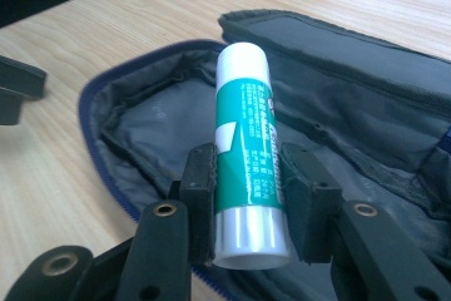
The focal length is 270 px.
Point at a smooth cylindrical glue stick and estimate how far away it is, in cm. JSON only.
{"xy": [252, 245], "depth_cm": 7.2}
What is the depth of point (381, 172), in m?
0.156
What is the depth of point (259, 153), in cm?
8.7
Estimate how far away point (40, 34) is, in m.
0.316
